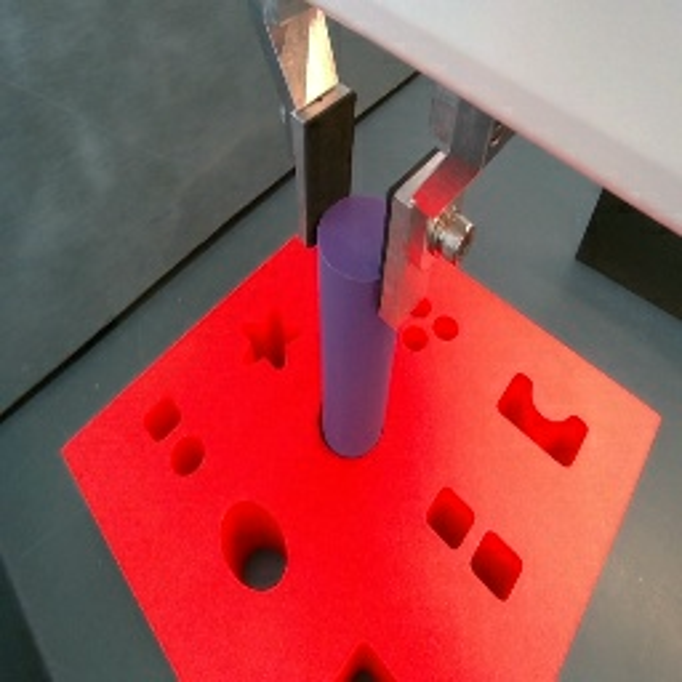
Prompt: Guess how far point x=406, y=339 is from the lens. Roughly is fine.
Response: About 26 cm.

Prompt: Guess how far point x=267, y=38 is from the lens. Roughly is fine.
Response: About 12 cm.

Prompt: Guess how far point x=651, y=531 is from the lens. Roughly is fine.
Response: About 24 cm.

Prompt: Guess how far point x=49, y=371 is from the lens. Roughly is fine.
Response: About 30 cm.

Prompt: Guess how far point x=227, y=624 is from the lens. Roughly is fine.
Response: About 18 cm.

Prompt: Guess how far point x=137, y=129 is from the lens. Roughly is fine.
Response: About 33 cm.

